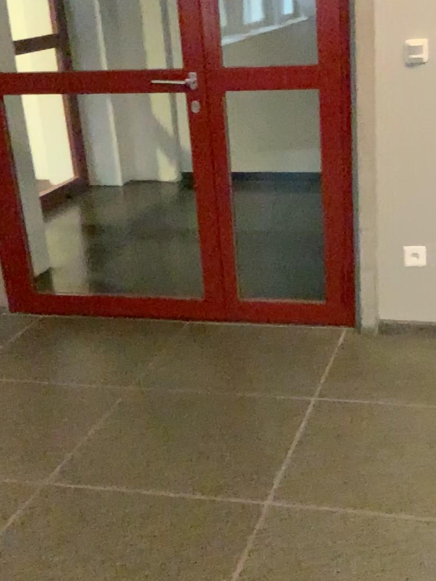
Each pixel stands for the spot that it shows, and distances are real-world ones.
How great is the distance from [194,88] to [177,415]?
1.34 m

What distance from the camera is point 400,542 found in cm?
233

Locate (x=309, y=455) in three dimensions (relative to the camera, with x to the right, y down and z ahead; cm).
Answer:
(29, 53, 279)

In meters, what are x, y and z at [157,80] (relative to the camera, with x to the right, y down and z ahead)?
(-0.25, -0.88, 3.74)

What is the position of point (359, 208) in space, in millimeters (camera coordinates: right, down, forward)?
(578, -336, 3579)

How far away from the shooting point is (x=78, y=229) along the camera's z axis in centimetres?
501

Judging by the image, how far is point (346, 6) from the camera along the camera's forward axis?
334 cm

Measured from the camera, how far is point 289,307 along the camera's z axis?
12.7ft

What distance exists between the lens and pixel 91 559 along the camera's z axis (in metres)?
2.38

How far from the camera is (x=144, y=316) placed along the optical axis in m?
4.07

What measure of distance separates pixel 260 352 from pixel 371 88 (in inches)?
44.8

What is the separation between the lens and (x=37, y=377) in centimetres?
354

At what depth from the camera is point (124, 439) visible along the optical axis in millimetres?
2998

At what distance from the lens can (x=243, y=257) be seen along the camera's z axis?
406 cm
